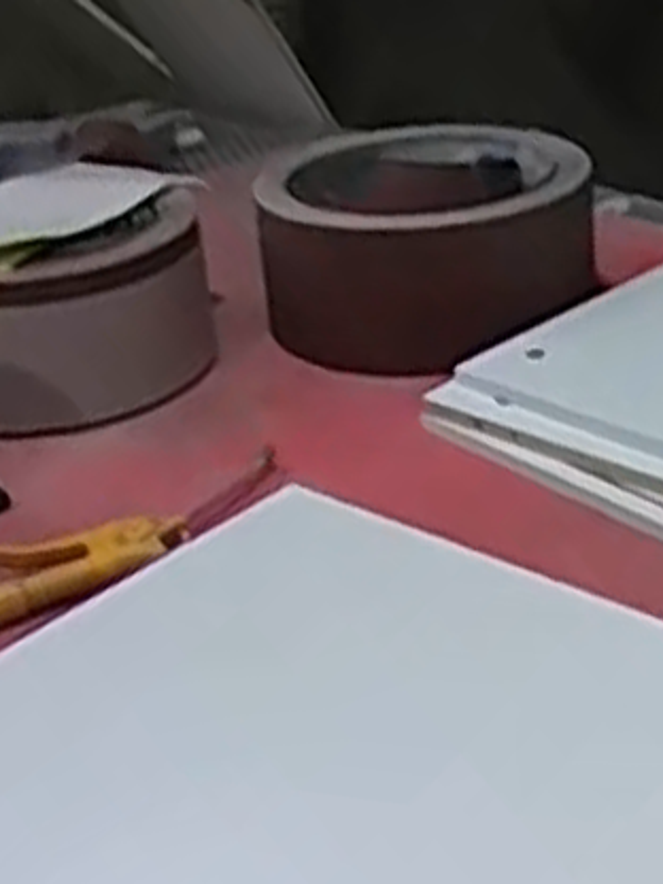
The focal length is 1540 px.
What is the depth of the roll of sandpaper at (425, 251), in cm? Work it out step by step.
Endpoints: (258, 249), (594, 249)
Actual size ≈ 28.9 cm
Apparent size = 594 - 258 = 336 px
Distance from the camera = focal length · actual size / apparent size = 1540 · 28.9 / 336 = 132.5 cm
